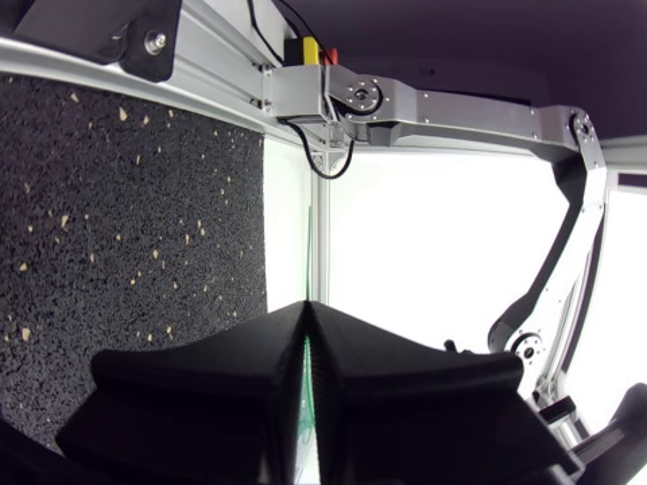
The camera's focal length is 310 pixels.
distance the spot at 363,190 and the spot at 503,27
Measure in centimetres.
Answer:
about 194.0 centimetres
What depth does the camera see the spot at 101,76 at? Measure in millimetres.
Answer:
about 105 millimetres
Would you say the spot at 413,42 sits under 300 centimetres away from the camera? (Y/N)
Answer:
Y
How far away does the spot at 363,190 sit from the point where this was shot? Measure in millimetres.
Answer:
about 730 millimetres
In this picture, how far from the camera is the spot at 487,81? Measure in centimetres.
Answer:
about 225.4 centimetres
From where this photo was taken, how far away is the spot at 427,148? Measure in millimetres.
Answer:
about 656 millimetres
